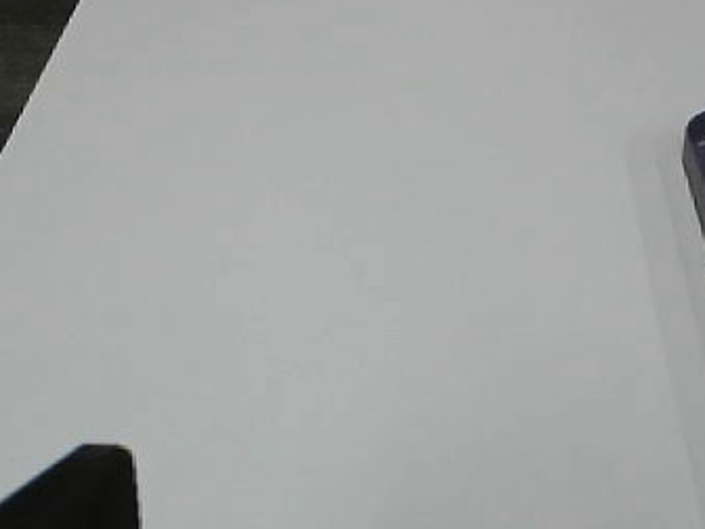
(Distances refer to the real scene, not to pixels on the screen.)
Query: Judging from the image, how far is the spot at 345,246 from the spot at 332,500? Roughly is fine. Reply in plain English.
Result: The distance is about 0.14 meters.
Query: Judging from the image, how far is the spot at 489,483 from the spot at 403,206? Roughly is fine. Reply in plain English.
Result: The distance is about 0.16 meters.
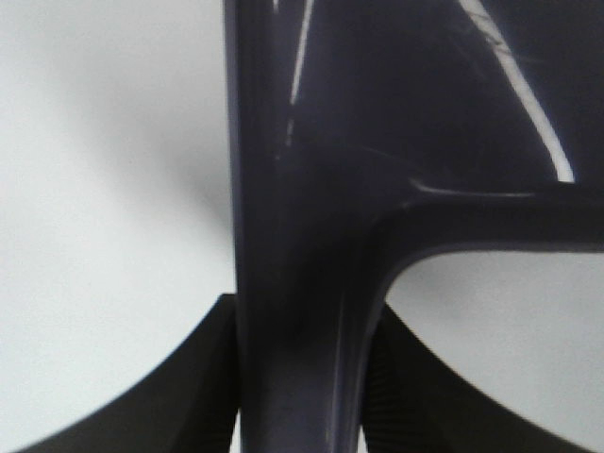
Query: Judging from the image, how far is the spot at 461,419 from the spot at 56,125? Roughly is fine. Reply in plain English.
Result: The distance is about 0.15 meters.
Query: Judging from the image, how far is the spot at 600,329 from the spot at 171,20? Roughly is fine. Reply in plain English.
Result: The distance is about 0.16 meters.
